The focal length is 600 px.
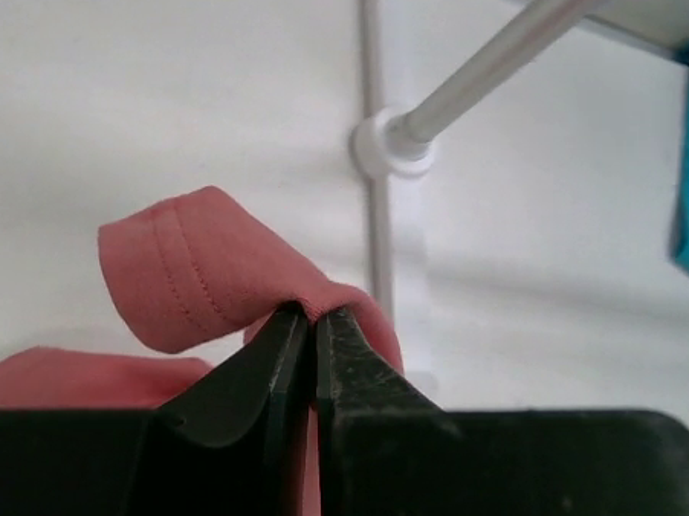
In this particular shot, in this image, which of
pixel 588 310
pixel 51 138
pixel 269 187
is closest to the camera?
pixel 51 138

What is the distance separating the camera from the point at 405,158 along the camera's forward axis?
16.55 inches

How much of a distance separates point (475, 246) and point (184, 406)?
40.2 centimetres

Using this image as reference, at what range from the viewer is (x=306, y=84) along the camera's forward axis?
0.441m

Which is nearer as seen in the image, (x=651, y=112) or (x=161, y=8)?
(x=161, y=8)

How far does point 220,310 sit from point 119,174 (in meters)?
0.270

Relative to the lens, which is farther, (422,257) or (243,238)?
(422,257)

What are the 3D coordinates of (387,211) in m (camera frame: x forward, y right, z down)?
(0.417, 0.030, -0.033)

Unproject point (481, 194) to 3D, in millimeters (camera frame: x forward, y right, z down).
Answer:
(478, 110, -51)

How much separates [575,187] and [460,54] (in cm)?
15.2

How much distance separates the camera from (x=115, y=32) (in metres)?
0.394

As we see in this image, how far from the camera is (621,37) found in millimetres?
623

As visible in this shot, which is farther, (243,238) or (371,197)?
(371,197)

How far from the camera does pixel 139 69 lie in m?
0.394

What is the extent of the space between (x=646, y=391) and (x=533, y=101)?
0.863 feet

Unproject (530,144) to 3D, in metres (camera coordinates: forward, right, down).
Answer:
(0.513, 0.160, -0.098)

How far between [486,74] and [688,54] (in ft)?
1.472

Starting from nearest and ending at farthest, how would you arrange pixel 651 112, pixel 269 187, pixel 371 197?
pixel 269 187 < pixel 371 197 < pixel 651 112

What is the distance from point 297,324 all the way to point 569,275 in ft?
1.370

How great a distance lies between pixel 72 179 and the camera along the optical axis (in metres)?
0.359

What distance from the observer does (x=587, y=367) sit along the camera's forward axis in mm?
473

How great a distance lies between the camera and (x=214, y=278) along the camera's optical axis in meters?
0.134

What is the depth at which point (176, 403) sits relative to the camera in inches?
3.25
